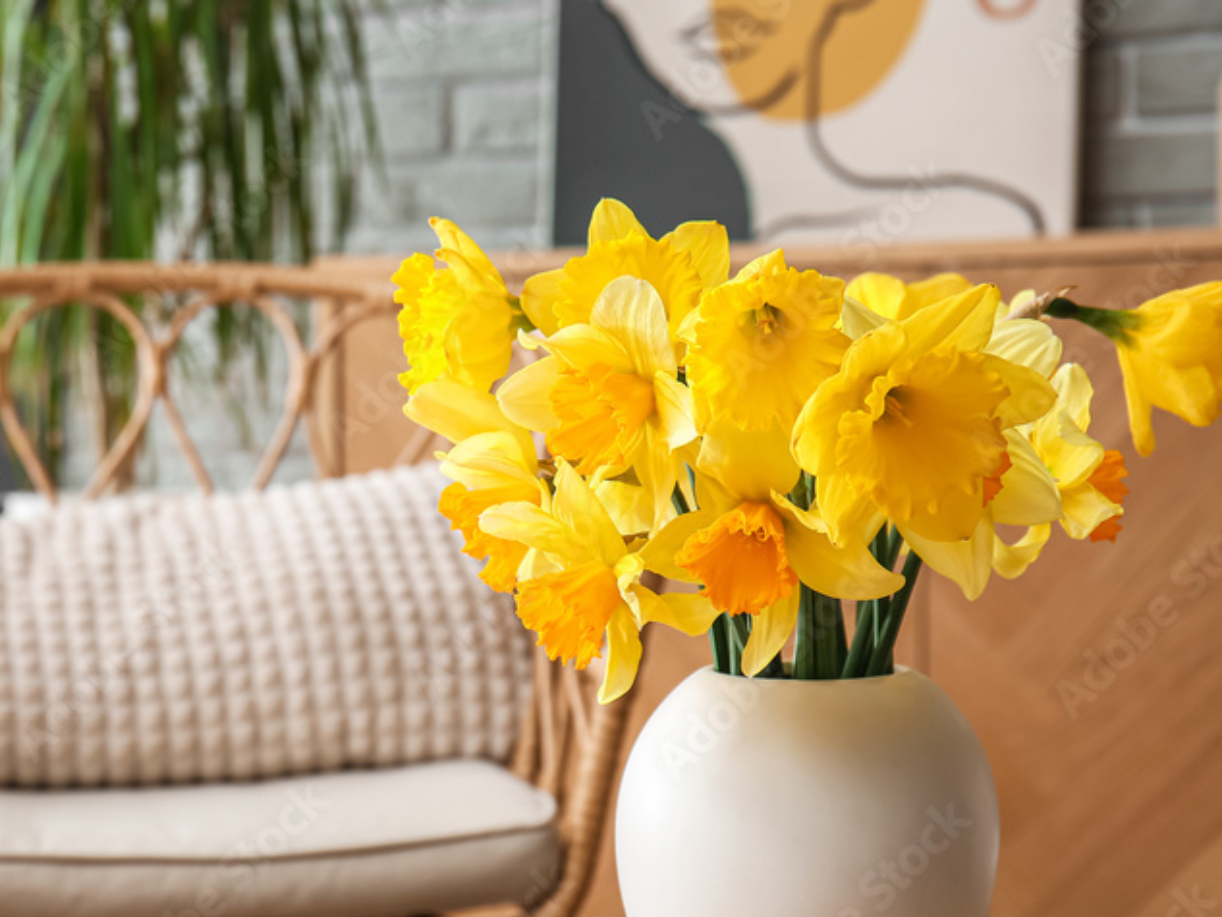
Of the two, the white ceramic vase and the beige seat cushion @ (155, 854), which is closest to the camera?
a) the white ceramic vase b) the beige seat cushion
a
Can you see whether the textured white pillow or the daffodil bouquet is farther from the camera?
a) the daffodil bouquet b) the textured white pillow
b
how far is it the white ceramic vase @ (807, 906) to the daffodil bouquet @ (771, 439)
a) 0.18 m b) 0.80 m c) 0.38 m
a
